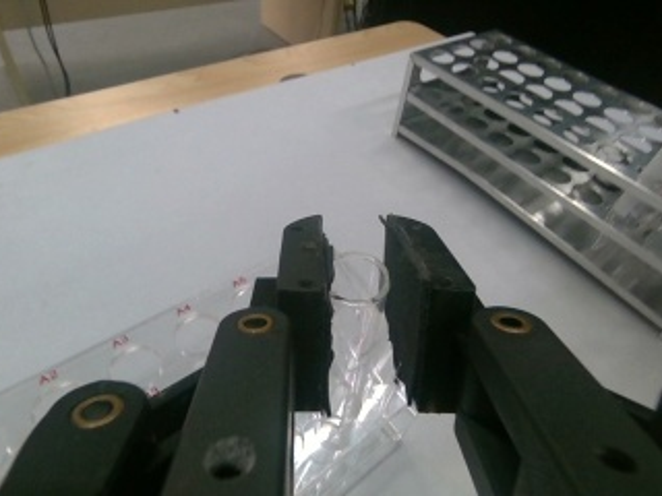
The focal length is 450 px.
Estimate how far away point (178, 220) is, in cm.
29.8
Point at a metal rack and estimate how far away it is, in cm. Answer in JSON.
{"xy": [545, 135], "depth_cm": 27.6}
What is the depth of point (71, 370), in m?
0.14
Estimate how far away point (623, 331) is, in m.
0.27
